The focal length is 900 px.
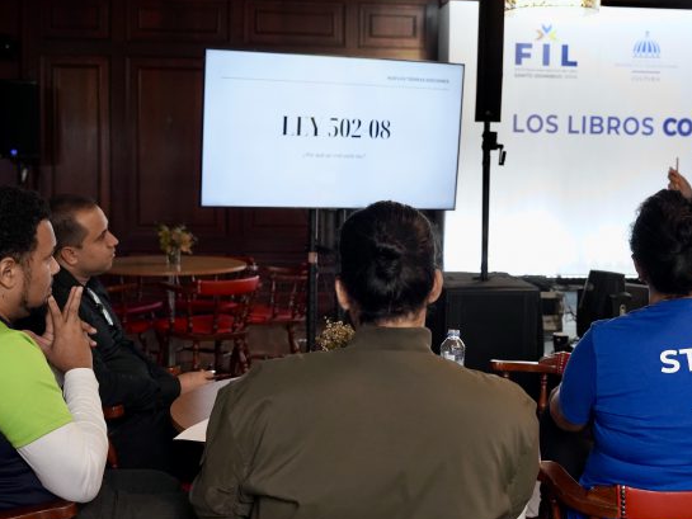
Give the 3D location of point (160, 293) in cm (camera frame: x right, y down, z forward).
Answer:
(-170, 31, 827)

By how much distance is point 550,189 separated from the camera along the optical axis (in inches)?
322

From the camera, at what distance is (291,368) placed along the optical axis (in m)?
1.48

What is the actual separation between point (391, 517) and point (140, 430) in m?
1.56

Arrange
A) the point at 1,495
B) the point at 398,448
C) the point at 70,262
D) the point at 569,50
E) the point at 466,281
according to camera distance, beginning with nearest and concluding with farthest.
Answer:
the point at 398,448
the point at 1,495
the point at 70,262
the point at 466,281
the point at 569,50

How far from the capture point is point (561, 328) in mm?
6421

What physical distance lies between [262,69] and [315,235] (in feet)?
2.88

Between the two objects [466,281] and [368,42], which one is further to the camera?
[368,42]

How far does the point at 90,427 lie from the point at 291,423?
0.66 metres

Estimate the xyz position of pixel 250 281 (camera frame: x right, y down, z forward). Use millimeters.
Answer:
(-532, 120, 5031)

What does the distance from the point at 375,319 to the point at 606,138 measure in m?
7.11

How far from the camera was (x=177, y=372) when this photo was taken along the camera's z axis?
3.19 metres

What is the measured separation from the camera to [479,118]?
435cm

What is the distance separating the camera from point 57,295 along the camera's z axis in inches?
106

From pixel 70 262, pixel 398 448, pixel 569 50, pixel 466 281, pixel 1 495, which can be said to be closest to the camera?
pixel 398 448

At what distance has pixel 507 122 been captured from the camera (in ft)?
26.6

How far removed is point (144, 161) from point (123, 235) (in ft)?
2.33

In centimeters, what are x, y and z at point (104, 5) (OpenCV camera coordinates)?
(-218, -230, 817)

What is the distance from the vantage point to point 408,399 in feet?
4.75

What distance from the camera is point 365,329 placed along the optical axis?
1567 millimetres

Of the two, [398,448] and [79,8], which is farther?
[79,8]

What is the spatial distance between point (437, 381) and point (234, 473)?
0.37m

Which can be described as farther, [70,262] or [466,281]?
[466,281]
